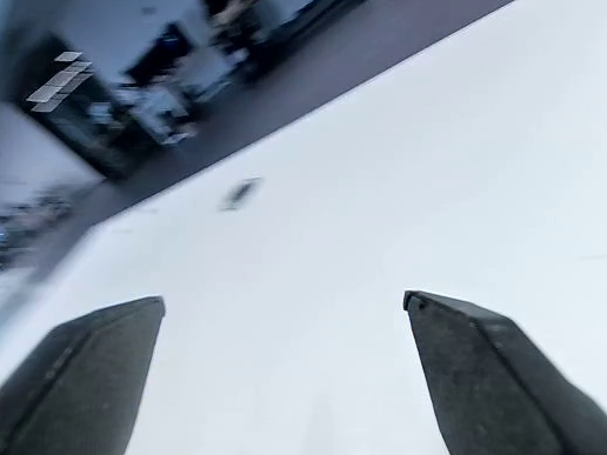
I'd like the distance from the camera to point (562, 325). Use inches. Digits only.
6.6
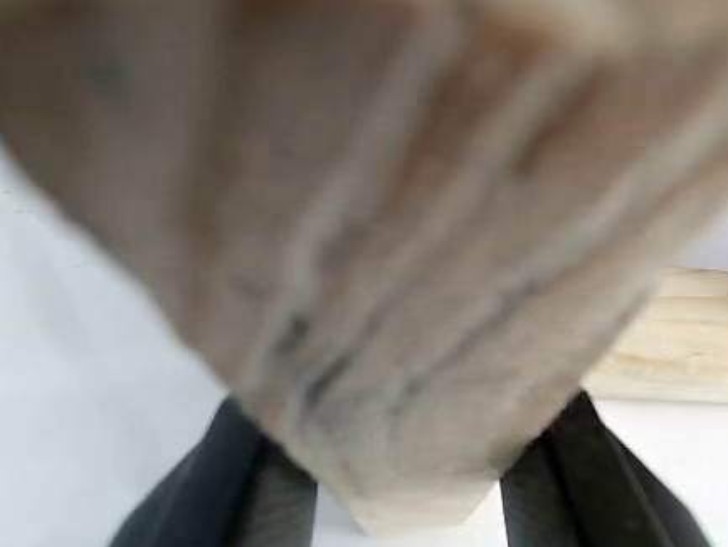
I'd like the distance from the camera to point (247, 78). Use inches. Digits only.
1.7
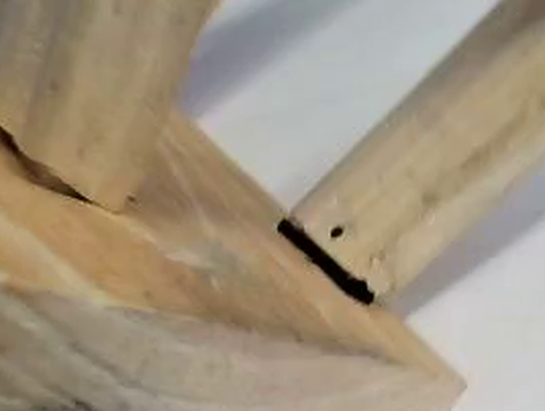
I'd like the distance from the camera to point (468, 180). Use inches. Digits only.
7.0
